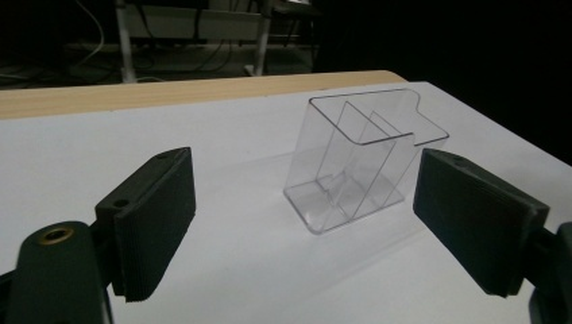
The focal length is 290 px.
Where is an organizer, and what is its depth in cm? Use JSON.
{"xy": [366, 131], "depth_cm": 23.7}
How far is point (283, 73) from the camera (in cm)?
199.1
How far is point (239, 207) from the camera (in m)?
0.263
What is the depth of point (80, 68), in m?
1.553
